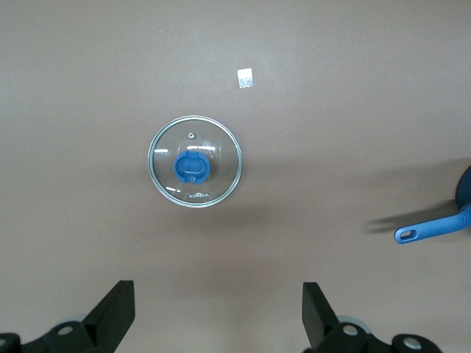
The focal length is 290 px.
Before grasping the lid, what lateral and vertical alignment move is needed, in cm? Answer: 5.9 cm to the left, 6.4 cm up
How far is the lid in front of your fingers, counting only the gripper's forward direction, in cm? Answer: 31.7 cm
